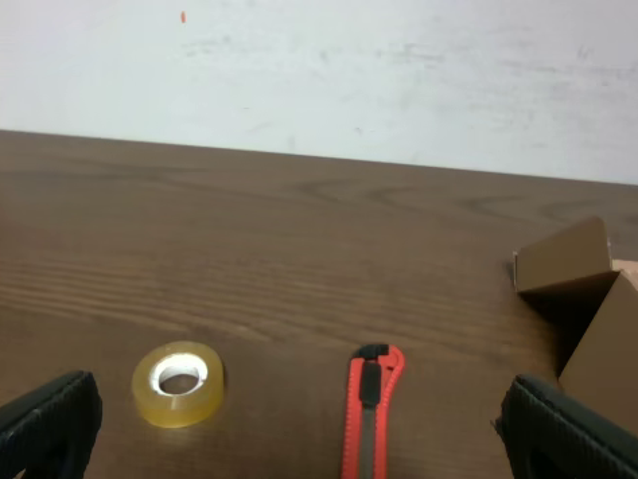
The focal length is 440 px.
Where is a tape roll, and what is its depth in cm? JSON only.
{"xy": [182, 357], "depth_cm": 29.0}
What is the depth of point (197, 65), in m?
0.56
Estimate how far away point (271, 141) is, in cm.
60.9
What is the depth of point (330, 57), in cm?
53.6
